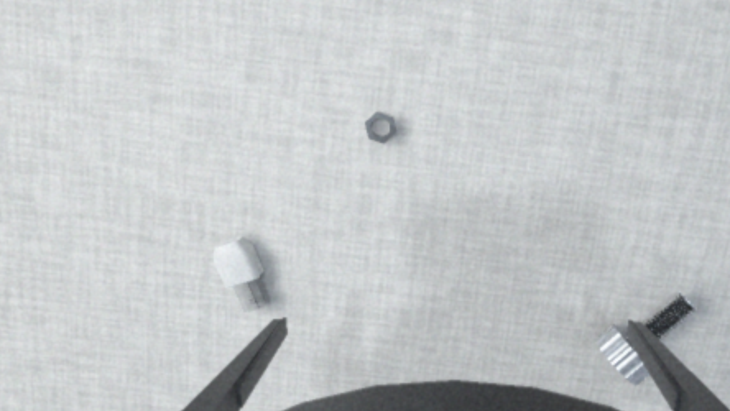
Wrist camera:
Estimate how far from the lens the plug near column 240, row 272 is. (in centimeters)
30.8 cm.

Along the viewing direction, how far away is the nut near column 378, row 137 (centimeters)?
29.3 cm.

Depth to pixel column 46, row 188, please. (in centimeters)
32.2 cm.

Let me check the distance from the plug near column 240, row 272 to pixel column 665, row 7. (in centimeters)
22.6 cm.

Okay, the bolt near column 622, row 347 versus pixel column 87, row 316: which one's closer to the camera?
The bolt near column 622, row 347.

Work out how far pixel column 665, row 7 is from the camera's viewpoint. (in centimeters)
27.1 cm.

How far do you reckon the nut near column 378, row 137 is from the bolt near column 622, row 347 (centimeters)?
15.0 cm.

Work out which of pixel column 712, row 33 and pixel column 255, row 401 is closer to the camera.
Pixel column 712, row 33.

